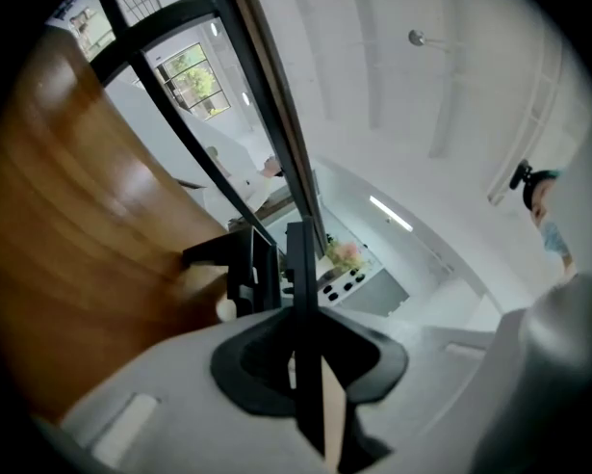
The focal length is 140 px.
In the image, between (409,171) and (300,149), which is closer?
(300,149)

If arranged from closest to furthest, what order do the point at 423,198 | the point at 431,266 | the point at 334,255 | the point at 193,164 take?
1. the point at 334,255
2. the point at 193,164
3. the point at 423,198
4. the point at 431,266

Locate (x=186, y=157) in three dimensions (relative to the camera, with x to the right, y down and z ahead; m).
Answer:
(-1.245, -0.894, 1.305)

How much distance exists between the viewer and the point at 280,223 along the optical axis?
453.8 cm

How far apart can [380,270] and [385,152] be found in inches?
116.64

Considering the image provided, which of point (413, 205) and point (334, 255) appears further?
point (413, 205)

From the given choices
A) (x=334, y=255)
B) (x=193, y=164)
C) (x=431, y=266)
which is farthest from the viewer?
(x=431, y=266)

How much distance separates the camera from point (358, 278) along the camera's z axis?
362.7 cm

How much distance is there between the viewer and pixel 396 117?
2.26 m

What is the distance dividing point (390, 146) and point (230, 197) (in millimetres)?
3559

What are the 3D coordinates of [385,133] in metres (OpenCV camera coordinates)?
(2.181, -2.555, 2.761)

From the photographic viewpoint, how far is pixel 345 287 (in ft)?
11.85

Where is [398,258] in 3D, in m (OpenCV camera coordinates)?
(2.749, 0.586, 3.369)

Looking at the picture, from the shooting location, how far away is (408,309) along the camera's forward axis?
294.5 cm

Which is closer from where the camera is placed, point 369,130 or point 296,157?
point 296,157

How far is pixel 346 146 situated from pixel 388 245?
276.5cm

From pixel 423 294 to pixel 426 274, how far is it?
0.54m

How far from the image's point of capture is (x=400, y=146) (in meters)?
2.42

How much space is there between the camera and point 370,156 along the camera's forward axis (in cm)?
249.0

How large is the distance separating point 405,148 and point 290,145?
3.49m

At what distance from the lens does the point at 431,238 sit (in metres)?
1.53

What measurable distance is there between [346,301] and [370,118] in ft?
15.73

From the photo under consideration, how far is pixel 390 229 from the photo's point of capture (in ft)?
11.75
